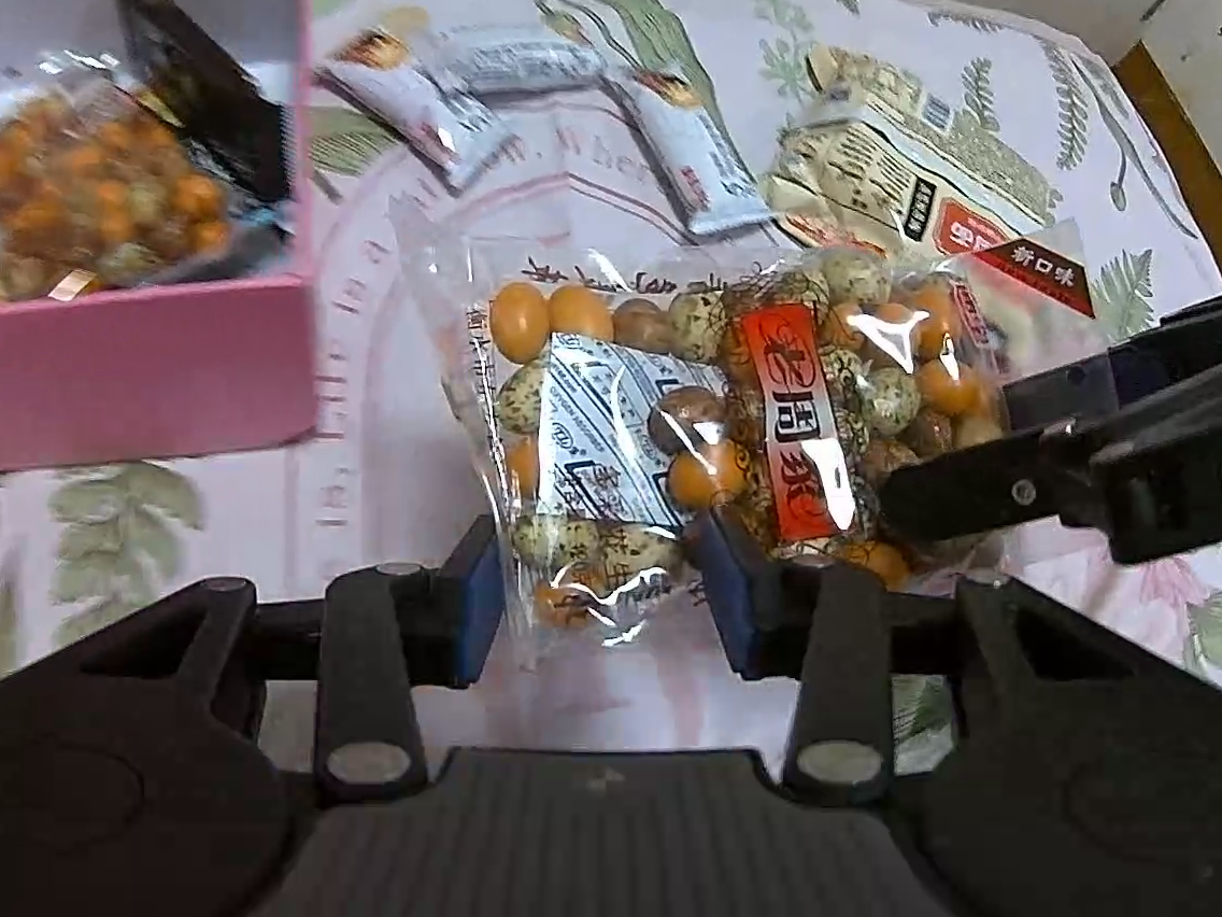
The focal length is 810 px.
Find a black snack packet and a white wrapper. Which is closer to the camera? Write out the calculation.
Black snack packet: pixel (190, 73), depth ≈ 27.9 cm
White wrapper: pixel (716, 195), depth ≈ 36.1 cm
Depths: 27.9 < 36.1
Closer to the camera: black snack packet
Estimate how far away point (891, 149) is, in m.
0.386
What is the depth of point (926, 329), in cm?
19.8
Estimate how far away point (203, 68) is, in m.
0.270
